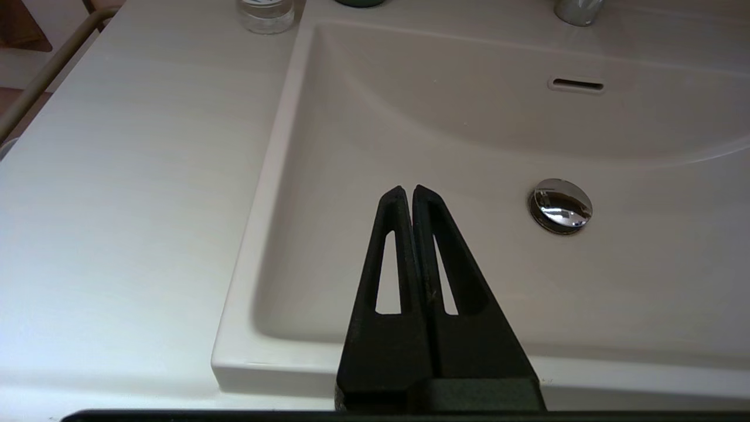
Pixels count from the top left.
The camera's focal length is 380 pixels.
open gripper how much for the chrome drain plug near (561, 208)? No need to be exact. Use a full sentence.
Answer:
The chrome drain plug near (561, 208) is approximately 7 centimetres in width.
